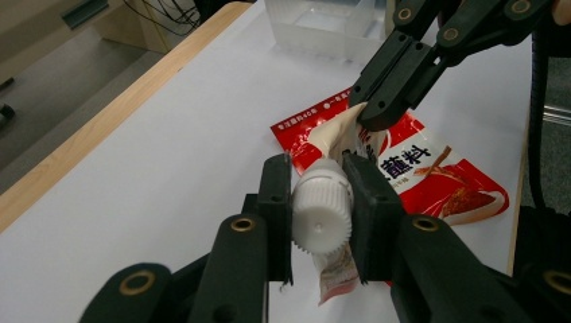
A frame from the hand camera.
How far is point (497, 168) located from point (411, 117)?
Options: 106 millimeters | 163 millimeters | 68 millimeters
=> 106 millimeters
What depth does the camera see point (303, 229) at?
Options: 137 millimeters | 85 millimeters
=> 85 millimeters
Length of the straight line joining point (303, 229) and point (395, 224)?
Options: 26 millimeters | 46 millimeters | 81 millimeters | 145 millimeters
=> 26 millimeters
